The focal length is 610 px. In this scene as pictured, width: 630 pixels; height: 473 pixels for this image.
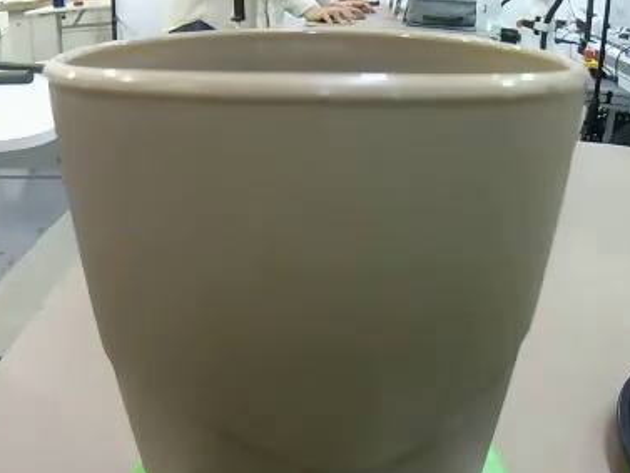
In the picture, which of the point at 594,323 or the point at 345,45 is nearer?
the point at 345,45

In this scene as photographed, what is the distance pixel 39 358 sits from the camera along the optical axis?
0.907ft

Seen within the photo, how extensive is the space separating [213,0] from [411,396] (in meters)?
2.04

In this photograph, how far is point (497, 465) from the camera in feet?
0.38

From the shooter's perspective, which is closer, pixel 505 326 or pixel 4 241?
pixel 505 326

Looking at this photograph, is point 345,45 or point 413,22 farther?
point 413,22

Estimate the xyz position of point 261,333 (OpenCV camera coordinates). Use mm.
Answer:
(-6, 10, 61)

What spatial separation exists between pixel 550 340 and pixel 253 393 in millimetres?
269

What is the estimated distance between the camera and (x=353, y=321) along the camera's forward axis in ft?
0.20

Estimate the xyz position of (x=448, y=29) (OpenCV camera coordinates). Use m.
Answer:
(0.416, -0.652, 1.794)

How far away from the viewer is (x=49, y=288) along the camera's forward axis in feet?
6.69

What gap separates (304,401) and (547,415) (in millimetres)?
217

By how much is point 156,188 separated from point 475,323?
38 mm

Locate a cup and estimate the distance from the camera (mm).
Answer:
(311, 286), 58 mm

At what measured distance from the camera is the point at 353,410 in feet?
0.22

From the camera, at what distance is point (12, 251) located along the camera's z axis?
2.27 m

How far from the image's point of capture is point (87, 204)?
6.3 cm

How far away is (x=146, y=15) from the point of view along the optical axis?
2.73 metres
